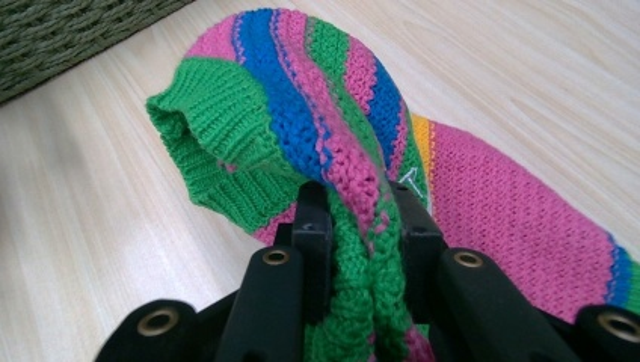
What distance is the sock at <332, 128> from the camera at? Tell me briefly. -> Roughly 8.6 centimetres.
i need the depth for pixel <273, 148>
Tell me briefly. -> 8.7 centimetres or so.
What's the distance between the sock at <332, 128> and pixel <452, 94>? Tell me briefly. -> The distance is about 16.4 centimetres.
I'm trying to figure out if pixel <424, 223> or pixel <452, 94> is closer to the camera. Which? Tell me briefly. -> The nearer one is pixel <424, 223>.
